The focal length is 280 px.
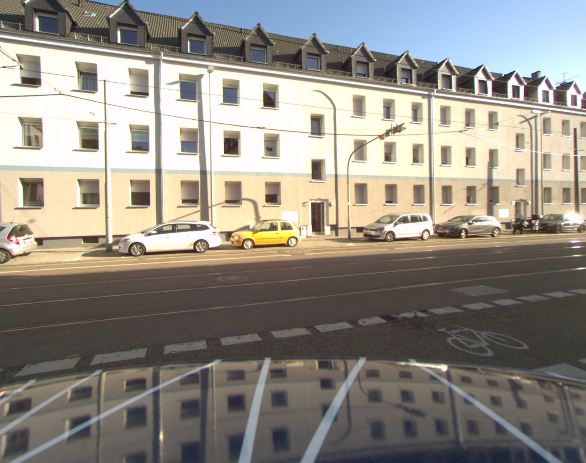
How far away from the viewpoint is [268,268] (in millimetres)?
8927

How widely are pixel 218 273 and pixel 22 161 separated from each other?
1285 centimetres

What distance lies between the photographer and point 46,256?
1200 cm

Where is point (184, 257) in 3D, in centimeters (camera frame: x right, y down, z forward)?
(-495, 115, 1229)

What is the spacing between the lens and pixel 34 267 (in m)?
10.2

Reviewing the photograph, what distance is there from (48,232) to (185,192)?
23.3ft

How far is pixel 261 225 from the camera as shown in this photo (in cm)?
1434

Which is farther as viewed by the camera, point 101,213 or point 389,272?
point 101,213

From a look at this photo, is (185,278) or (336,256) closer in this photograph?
(185,278)

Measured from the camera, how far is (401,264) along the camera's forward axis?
9.33 m

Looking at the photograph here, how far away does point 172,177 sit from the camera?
15274 mm

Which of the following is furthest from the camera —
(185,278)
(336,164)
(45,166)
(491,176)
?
(491,176)

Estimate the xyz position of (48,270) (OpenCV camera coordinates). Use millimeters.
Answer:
(-8720, 1398, 9319)

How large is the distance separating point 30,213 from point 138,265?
321 inches

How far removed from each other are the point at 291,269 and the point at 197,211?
30.8 feet

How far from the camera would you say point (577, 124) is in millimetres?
28391

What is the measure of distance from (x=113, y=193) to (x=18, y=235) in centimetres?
470

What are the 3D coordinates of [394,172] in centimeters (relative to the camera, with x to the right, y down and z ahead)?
(721, -427, 2098)

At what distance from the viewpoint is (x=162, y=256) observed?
1229cm

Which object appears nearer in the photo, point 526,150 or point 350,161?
point 350,161

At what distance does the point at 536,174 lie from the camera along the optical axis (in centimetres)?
2653

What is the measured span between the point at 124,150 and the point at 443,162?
22.3m

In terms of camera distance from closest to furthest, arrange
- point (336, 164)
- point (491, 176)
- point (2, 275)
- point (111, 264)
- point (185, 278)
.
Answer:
point (185, 278), point (2, 275), point (111, 264), point (336, 164), point (491, 176)
